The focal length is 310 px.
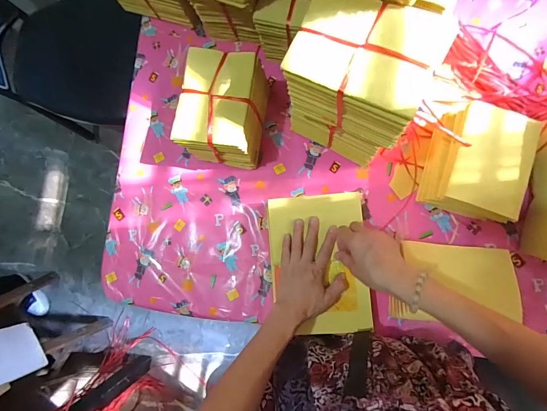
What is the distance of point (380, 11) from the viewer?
35.1cm

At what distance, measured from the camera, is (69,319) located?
143.6 centimetres

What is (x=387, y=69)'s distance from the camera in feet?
1.129

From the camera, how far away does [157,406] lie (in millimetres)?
1304

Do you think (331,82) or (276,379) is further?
(276,379)

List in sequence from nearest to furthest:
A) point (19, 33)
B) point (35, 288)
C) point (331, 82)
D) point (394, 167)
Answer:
point (331, 82) → point (394, 167) → point (19, 33) → point (35, 288)

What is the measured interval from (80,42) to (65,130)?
1.302 ft

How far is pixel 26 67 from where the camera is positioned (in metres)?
1.084

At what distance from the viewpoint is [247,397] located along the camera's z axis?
368 millimetres

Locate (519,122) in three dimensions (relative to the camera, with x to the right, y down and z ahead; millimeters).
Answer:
(377, -127, 471)

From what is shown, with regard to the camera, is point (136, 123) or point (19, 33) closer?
point (136, 123)

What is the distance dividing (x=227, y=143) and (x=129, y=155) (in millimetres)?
254

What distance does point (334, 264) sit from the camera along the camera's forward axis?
1.758ft

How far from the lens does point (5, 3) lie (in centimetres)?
99.5

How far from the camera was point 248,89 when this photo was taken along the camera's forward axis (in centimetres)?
49.5

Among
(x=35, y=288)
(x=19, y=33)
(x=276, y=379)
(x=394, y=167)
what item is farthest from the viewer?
(x=35, y=288)

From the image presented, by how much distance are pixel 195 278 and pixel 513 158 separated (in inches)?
22.68

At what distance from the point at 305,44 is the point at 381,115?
12.2 centimetres

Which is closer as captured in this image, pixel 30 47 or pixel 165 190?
pixel 165 190

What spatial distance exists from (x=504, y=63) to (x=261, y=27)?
467mm

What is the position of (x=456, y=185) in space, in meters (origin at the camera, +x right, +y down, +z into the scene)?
(0.275, -0.030, 0.463)

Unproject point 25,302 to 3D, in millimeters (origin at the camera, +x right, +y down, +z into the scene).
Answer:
(-1034, 403, 1279)

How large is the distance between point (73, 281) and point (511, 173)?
5.304ft
